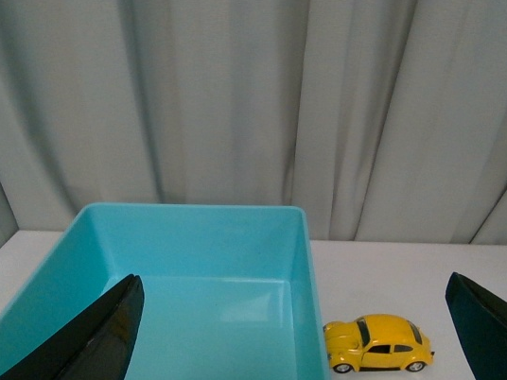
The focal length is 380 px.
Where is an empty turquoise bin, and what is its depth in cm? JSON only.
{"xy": [307, 288], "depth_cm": 32.2}
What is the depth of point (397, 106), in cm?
40.7
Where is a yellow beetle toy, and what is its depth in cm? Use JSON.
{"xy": [377, 343], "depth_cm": 33.9}
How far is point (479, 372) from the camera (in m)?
0.087
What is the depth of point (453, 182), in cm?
46.4
